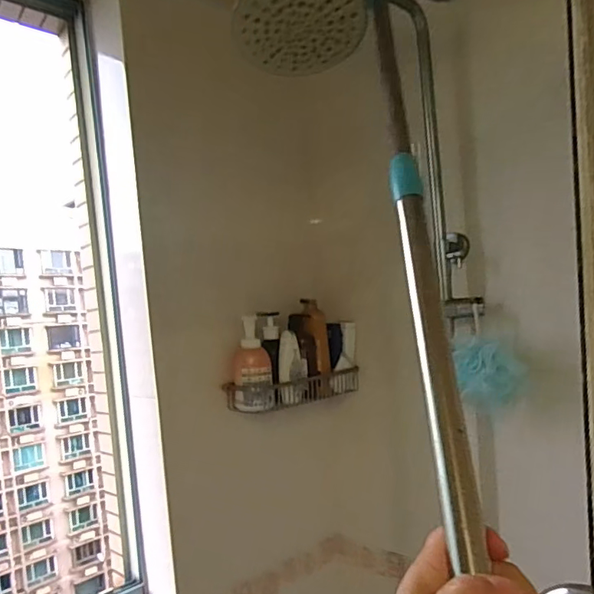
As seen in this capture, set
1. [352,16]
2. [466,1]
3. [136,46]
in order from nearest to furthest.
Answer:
[352,16], [136,46], [466,1]

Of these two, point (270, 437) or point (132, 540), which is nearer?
point (132, 540)

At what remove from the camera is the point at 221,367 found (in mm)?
1128

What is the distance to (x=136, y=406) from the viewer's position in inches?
39.04

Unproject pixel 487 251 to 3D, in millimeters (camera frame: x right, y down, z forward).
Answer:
(373, -80, 1121)

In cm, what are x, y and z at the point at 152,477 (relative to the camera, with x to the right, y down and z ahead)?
(-30.3, 37.9, 96.7)

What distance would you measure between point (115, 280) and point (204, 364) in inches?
10.61

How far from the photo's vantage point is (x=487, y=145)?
1.142 m

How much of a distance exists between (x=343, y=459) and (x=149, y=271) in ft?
2.521

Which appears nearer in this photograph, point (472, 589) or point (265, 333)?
point (472, 589)

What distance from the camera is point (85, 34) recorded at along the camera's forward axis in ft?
3.622

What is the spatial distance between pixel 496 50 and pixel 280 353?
0.732m

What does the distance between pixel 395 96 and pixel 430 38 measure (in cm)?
63.0

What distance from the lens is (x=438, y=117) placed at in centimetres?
117.7

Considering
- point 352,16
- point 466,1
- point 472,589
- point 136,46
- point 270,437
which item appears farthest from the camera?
point 270,437

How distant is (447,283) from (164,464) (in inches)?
27.28

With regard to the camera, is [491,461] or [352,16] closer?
[352,16]

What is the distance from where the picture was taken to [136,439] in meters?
0.996

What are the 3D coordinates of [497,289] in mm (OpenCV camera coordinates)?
(389, -2, 1100)

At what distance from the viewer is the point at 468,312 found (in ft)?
3.545

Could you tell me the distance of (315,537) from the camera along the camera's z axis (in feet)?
4.440

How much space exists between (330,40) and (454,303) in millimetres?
553

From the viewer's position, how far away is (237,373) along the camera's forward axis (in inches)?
42.46
